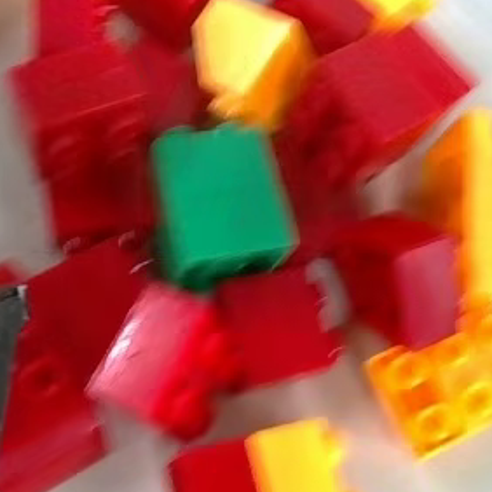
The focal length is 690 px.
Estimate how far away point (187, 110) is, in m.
0.21
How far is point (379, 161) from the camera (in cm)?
20.1
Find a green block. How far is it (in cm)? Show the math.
Location: (227, 222)
Edge pixels: (193, 130), (236, 272)
Apparent span = √((236 - 193)² + (272 - 130)²) = 148 px
Physical span ≈ 4.0 cm
Distance from the camera = focal length × physical span / apparent span = 690 × 4.0 / 148 = 18.6 cm
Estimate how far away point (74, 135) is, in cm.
17.4
